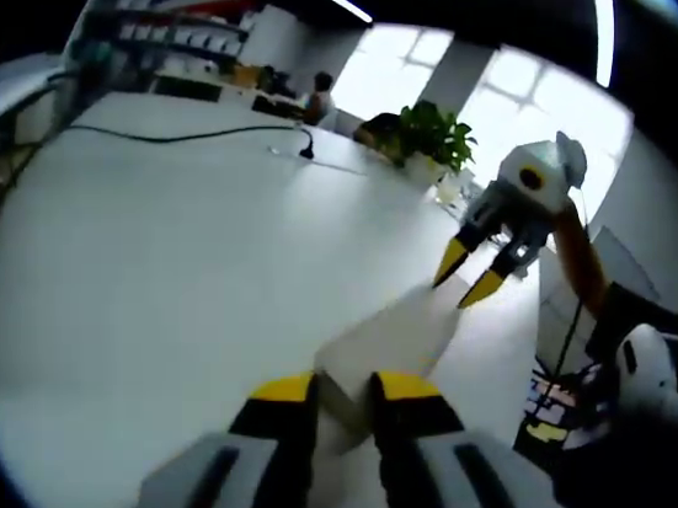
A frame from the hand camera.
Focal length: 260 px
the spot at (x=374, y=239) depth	34.7 centimetres
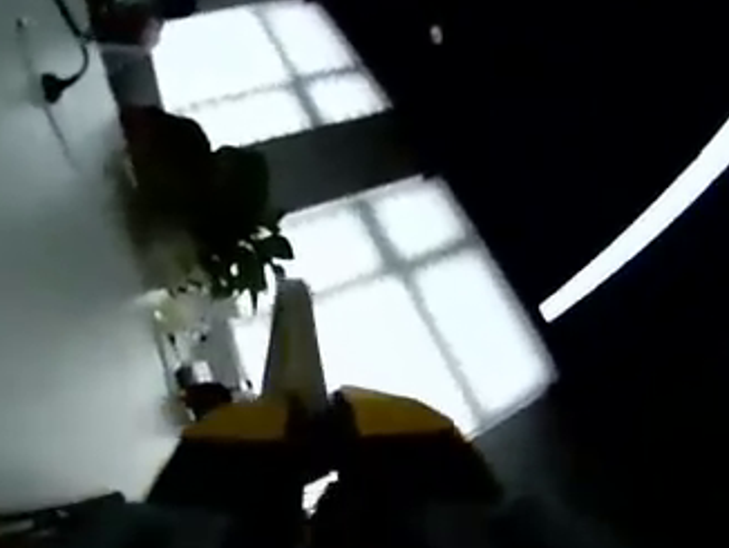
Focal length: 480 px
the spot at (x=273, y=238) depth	110.4 centimetres
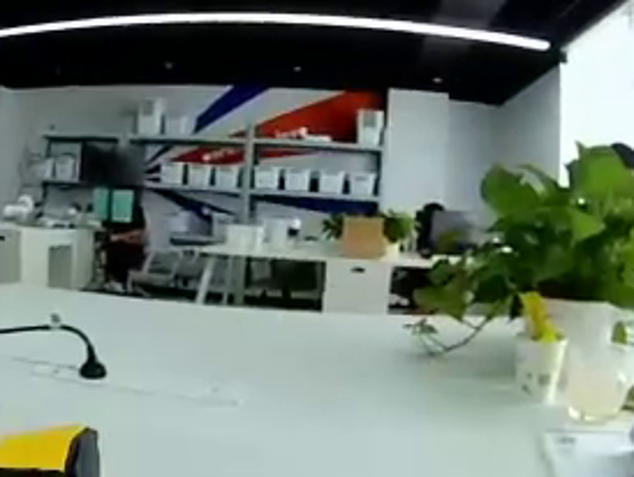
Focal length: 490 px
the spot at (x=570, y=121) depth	337.8 centimetres
